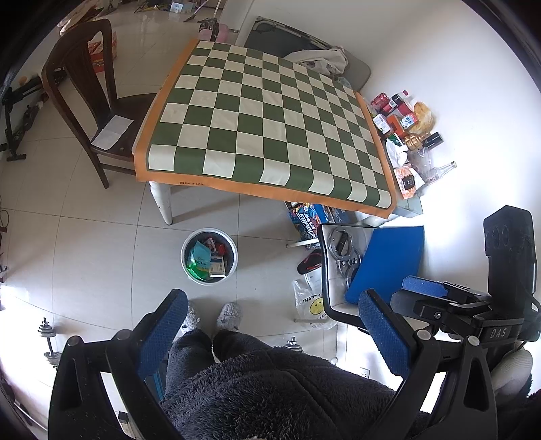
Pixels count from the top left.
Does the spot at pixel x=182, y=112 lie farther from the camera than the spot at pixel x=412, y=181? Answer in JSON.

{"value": false}

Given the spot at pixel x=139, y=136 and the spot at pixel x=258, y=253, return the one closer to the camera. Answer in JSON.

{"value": "spot at pixel x=139, y=136"}

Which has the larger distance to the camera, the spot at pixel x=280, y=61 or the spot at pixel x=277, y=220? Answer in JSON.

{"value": "spot at pixel x=277, y=220"}

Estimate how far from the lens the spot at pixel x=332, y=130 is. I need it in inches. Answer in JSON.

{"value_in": 26.1}

